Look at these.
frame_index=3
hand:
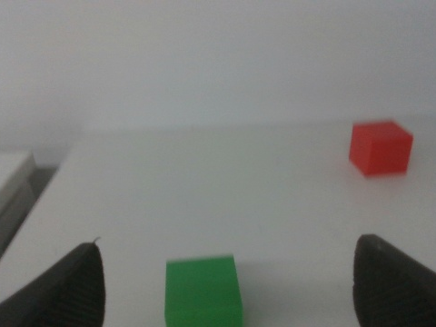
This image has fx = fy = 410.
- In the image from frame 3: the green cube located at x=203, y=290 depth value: 270 millimeters.
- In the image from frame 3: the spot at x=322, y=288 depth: 339 millimeters.
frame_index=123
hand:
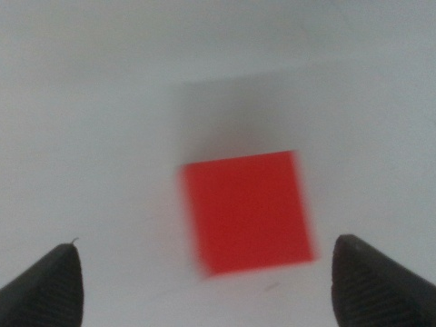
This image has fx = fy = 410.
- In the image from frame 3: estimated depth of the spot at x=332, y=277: 349 millimeters.
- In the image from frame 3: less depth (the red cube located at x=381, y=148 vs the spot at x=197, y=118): The red cube located at x=381, y=148.
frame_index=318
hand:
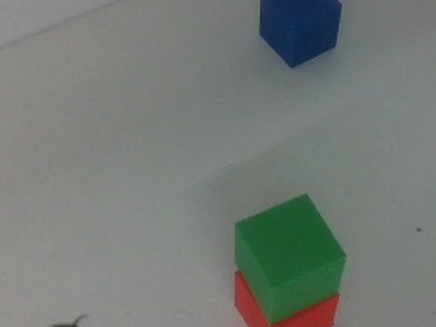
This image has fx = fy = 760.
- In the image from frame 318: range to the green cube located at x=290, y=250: 435 millimeters.
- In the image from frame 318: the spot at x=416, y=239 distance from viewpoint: 556 millimeters.
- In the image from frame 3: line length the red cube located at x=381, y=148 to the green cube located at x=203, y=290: 294 millimeters.
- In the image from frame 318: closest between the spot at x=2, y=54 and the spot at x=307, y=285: The spot at x=307, y=285.
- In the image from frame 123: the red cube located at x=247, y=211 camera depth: 187 millimeters.
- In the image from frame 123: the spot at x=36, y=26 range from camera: 223 millimeters.
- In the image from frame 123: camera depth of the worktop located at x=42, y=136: 219 millimeters.
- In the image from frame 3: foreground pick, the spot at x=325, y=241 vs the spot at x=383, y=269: The spot at x=383, y=269.
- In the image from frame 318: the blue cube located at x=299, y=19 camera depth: 627 millimeters.
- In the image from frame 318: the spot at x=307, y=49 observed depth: 655 millimeters.
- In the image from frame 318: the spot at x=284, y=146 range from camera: 615 millimeters.
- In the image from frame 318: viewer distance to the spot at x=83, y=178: 609 millimeters.
